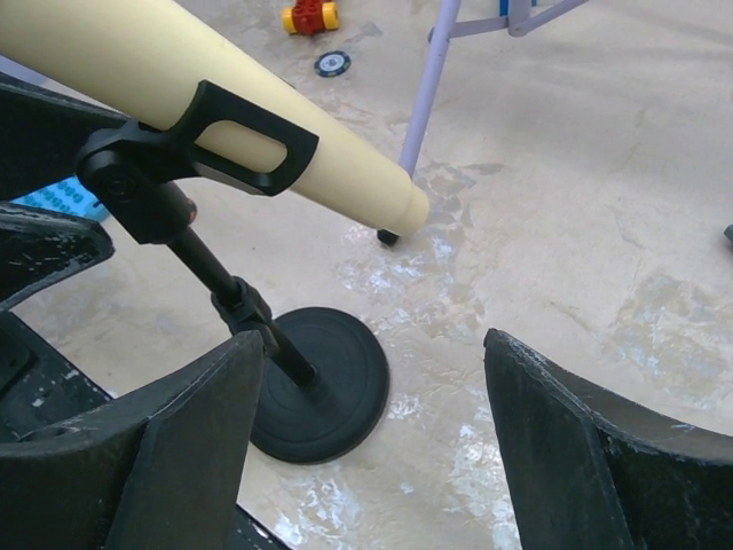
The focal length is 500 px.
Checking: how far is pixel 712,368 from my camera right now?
The distance between the camera and pixel 712,368 comes out to 317 mm.
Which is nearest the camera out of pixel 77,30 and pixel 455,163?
In the depth comparison of pixel 77,30 and pixel 455,163, the closer one is pixel 77,30.
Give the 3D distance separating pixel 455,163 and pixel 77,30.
The direct distance between pixel 455,163 and pixel 77,30 works out to 347 mm.
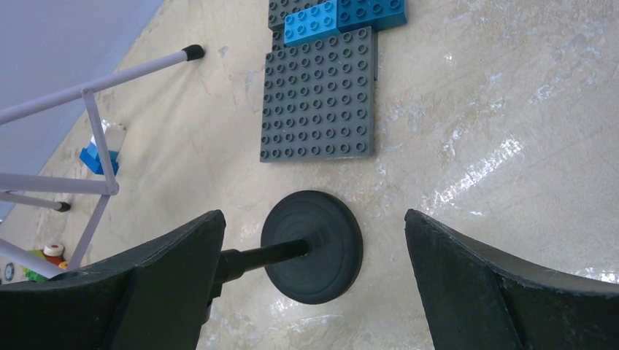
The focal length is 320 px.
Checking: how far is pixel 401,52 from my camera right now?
The distance between the camera and pixel 401,52 comes out to 307 mm.
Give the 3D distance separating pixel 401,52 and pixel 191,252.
The direct distance between pixel 401,52 and pixel 191,252 works out to 278 mm.
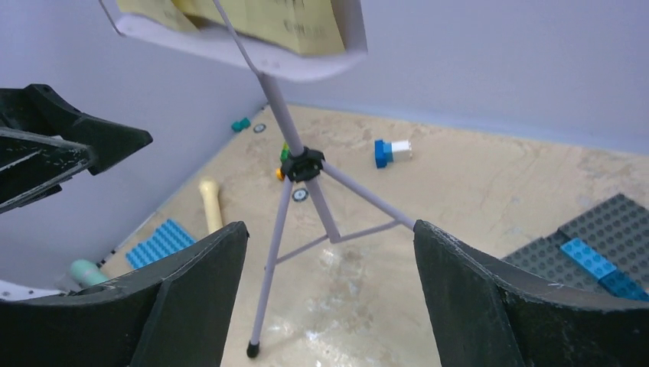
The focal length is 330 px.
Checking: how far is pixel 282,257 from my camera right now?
The distance between the camera and pixel 282,257 comes out to 634 mm.
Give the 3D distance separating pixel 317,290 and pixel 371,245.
The direct distance between pixel 317,290 and pixel 371,245 works out to 130 mm.
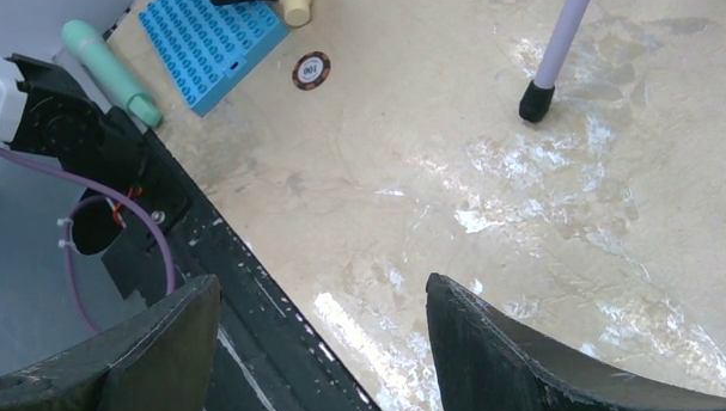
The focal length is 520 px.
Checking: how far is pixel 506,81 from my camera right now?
The distance between the camera and pixel 506,81 comes out to 403 mm.
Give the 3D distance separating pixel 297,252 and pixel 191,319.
The direct distance between pixel 297,252 and pixel 191,319 works out to 315 mm.
